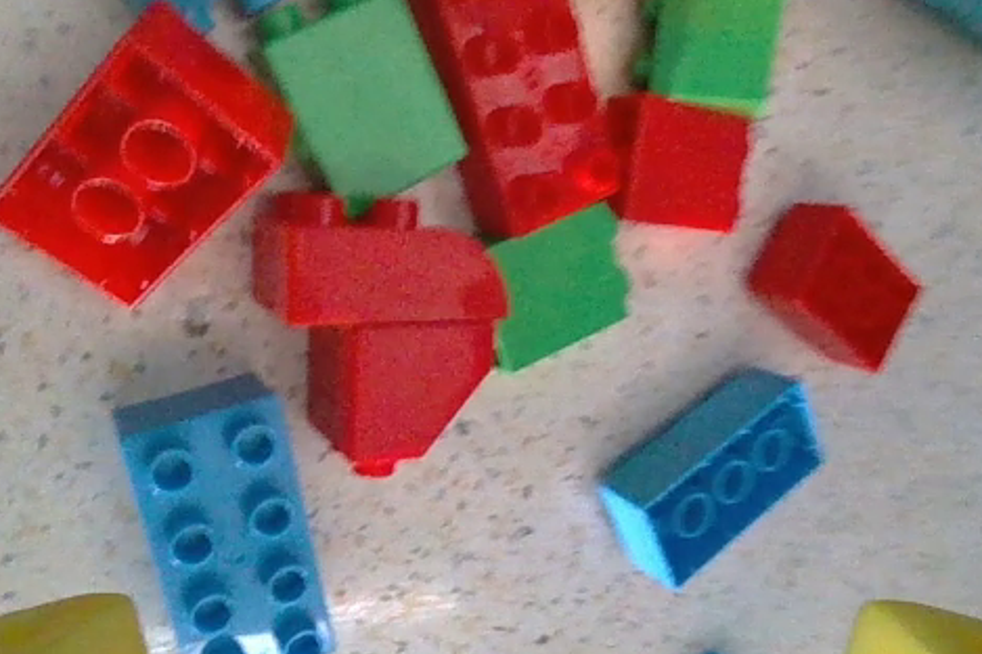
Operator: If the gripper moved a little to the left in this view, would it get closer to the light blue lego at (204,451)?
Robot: yes
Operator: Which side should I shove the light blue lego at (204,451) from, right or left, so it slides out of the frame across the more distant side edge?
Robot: left
